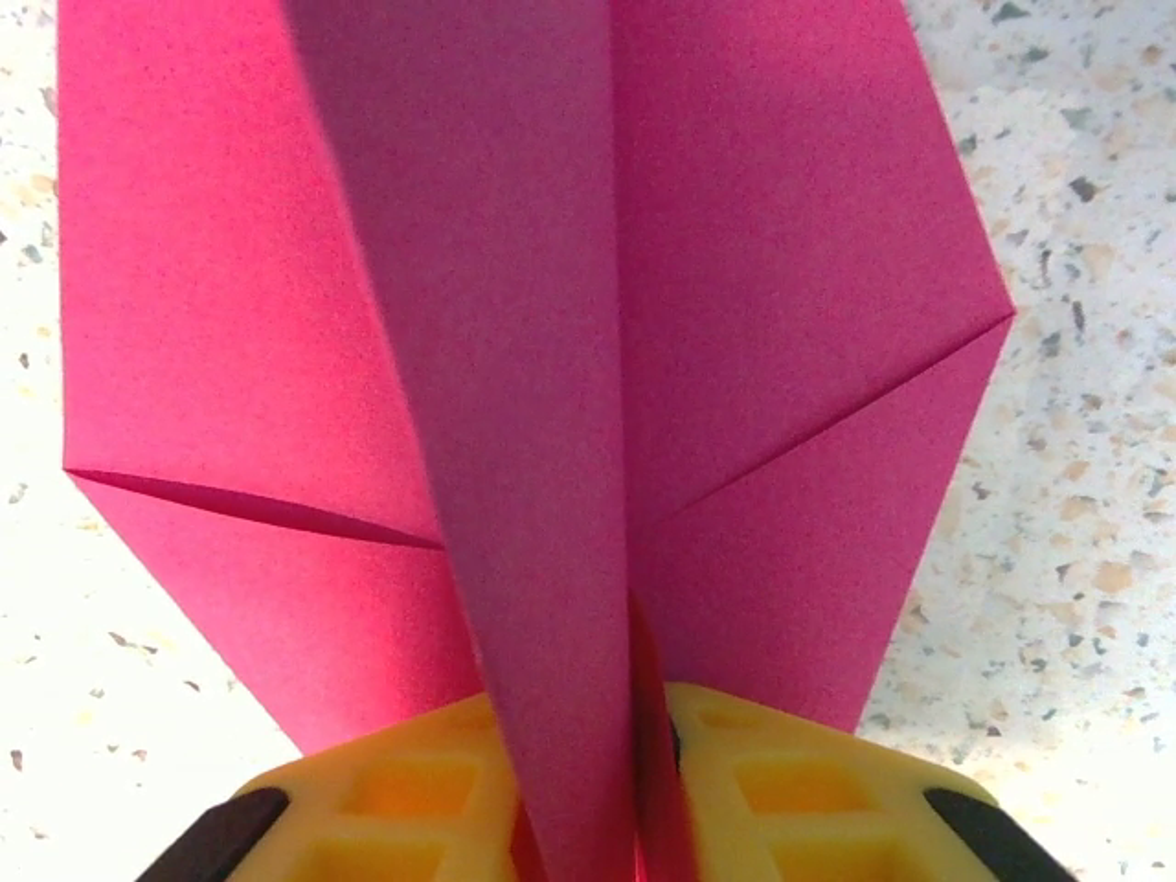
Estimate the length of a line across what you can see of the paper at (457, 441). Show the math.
Real span ≈ 10.5 cm
Edge pixels: (67, 441), (960, 441)
Span in pixels = 960 − 67 = 893 px
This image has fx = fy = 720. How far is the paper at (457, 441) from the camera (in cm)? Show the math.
Distance from the camera = focal length × real span ÷ span in pixels = 720 × 10.5 ÷ 893 = 8.5 cm
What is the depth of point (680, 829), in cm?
6.4
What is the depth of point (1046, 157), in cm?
7.6
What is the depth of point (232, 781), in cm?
9.8
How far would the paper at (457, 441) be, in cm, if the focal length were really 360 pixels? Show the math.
Distance from the camera = focal length × real span ÷ span in pixels = 360 × 10.5 ÷ 893 = 4.2 cm
